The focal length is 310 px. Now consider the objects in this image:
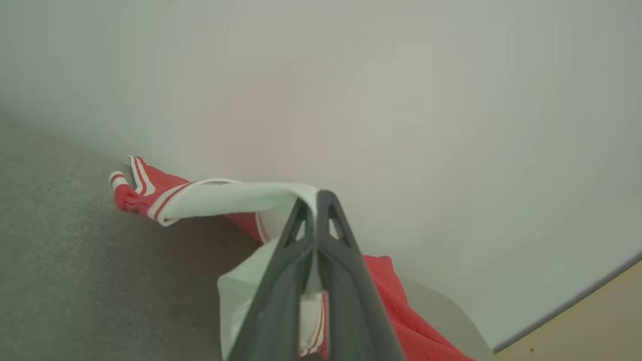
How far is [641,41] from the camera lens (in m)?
0.546

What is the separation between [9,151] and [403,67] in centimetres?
45.8

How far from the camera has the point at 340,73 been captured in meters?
0.433

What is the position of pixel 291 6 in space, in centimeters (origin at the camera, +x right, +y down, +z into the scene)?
(-3.6, -21.1, 37.4)

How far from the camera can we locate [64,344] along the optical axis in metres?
0.157

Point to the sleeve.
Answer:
(236,198)

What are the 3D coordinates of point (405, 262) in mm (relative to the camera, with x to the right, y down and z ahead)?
(191, 188, 695)

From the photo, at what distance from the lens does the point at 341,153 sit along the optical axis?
19.74 inches

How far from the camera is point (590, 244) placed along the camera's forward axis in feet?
2.734

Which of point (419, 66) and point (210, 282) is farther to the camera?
point (419, 66)

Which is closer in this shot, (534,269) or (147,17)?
(147,17)

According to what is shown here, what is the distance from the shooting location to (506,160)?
613 millimetres

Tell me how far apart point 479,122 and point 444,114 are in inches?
3.15

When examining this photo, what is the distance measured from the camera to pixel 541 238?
0.787 meters

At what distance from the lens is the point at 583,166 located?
69.1 cm

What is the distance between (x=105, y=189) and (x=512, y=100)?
61.3 centimetres

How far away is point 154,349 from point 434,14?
1.613 ft

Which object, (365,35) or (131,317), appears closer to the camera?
(131,317)
